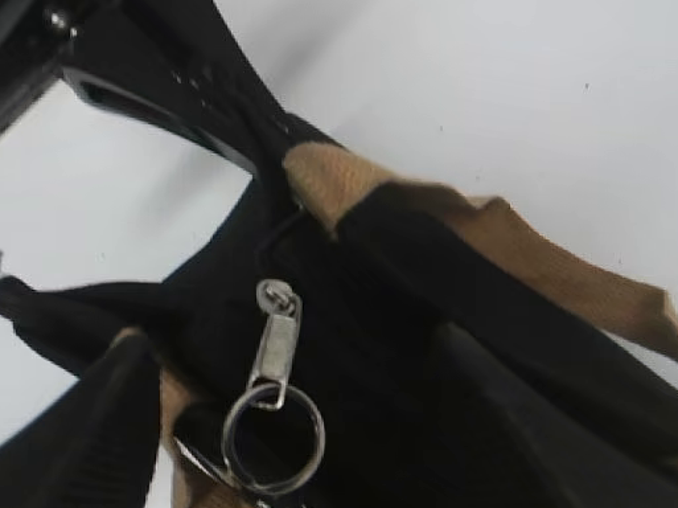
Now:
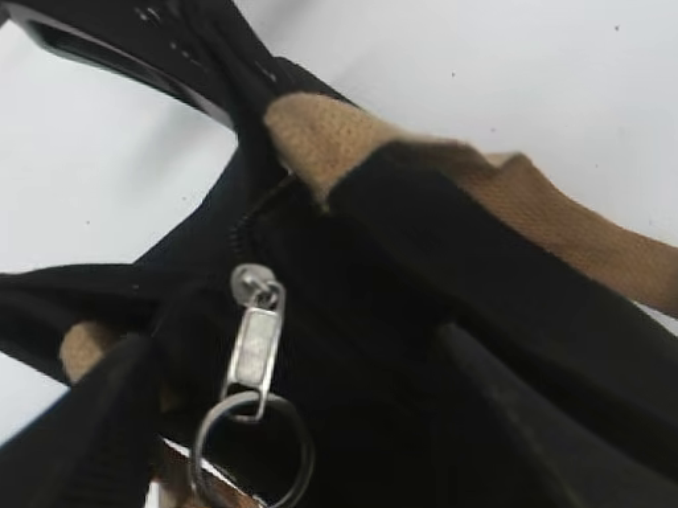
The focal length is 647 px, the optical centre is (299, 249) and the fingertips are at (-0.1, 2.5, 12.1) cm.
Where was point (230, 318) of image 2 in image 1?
[255, 323]
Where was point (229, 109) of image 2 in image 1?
[250, 154]
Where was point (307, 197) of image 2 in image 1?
[318, 227]
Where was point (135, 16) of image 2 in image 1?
[172, 79]
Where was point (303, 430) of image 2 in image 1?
[316, 415]
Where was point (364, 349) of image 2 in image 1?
[366, 350]
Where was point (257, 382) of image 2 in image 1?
[278, 376]
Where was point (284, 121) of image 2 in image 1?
[300, 164]
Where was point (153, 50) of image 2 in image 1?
[183, 105]
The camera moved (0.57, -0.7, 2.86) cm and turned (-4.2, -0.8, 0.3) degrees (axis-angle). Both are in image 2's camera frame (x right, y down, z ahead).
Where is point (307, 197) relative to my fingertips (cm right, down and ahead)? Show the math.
Same point in image 1: (318, 227)
Lens distortion: small
Without the rotation = (318, 227) rotated by (4.2, 0.8, -0.3) degrees = (327, 179)
Parallax in x = 327 - 307 = 20 px
Pixels from centre = 327 - 299 = 28 px
Depth = (focal length * move right - pixels from centre * move ahead) / parallax = (647 * 0.57 - 28 * 2.86) / 20 = (368.79 - 80.08) / 20 = 288.71 / 20 = 14.4 cm
Right of the camera = (x - centre x) * depth / focal length = (307 - 299) * 14.4 / 647 = 0.2 cm
Down from the camera = (y - centre y) * depth / focal length = (197 - 249) * 14.4 / 647 = -1.2 cm
From the fingertips = (right, down, depth) - fingertips = (0.2, -1.2, 14.4) - (-0.1, 2.5, 12.1) = (0.3, -3.7, 2.3) cm
Between the fingers? no
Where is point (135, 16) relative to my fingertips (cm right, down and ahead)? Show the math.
Same point in image 1: (172, 79)
Lens distortion: small
Without the rotation = (172, 79) rotated by (4.2, 0.8, -0.3) degrees = (178, 28)
Parallax in x = 178 - 135 = 43 px
Pixels from centre = 178 - 299 = -121 px
Depth = (focal length * move right - pixels from centre * move ahead) / parallax = (647 * 0.57 - (-121) * 2.86) / 43 = (368.79 - (-346.06)) / 43 = 714.85 / 43 = 16.6 cm
Right of the camera = (x - centre x) * depth / focal length = (135 - 299) * 16.6 / 647 = -4.2 cm
Down from the camera = (y - centre y) * depth / focal length = (16 - 249) * 16.6 / 647 = -6.0 cm
From the fingertips = (right, down, depth) - fingertips = (-4.2, -6.0, 16.6) - (-0.1, 2.5, 12.1) = (-4.1, -8.5, 4.5) cm
Between the fingers? no
